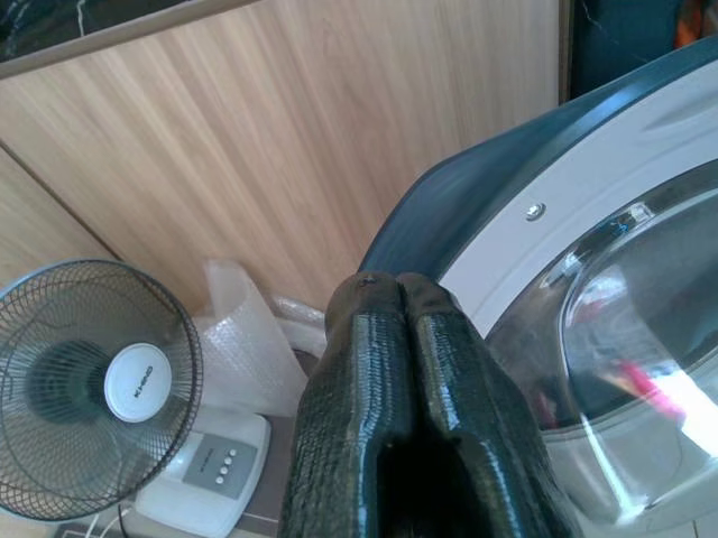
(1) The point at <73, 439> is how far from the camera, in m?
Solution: 0.60 metres
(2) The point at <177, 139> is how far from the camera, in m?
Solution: 0.73 metres
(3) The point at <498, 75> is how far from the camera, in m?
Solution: 0.53 metres
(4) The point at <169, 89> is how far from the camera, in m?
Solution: 0.65 metres
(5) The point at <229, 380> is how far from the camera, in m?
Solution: 0.86 metres
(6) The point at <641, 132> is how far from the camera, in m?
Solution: 0.24 metres
